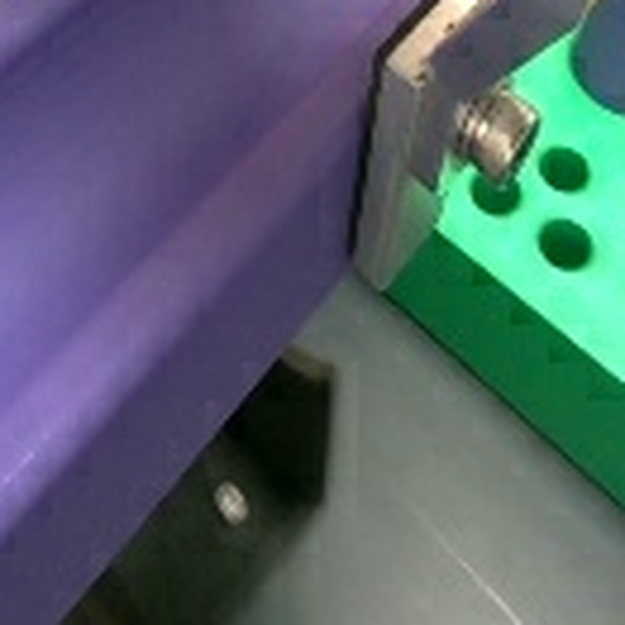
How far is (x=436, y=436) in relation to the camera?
320mm

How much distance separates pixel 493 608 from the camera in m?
0.289

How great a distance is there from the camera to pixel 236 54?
148 mm

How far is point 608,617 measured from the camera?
0.290m

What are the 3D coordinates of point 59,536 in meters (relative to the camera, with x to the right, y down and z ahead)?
(-0.035, 0.023, 0.101)

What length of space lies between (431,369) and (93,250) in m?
0.227

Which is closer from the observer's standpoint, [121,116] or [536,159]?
[121,116]

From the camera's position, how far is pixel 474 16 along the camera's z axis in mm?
113

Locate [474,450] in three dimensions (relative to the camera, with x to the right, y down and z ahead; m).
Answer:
(0.066, 0.042, 0.317)

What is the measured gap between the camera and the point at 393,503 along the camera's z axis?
12.04 inches

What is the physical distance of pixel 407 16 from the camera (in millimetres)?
131

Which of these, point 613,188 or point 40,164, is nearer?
point 40,164

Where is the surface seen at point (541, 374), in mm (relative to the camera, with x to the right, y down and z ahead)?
(89, 18, 304)

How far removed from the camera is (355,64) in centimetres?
12.5

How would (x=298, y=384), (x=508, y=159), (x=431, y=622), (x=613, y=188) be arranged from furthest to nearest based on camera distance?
(x=613, y=188) → (x=431, y=622) → (x=298, y=384) → (x=508, y=159)

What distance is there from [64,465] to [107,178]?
50 mm

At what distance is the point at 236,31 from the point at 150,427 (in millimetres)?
69

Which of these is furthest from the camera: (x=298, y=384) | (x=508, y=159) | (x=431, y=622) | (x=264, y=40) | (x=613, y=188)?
(x=613, y=188)

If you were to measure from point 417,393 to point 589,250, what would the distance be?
0.267 feet

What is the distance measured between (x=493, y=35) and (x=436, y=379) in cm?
22.5

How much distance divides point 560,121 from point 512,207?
0.038 metres

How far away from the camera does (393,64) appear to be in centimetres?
11.6

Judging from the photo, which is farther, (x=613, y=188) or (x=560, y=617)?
(x=613, y=188)
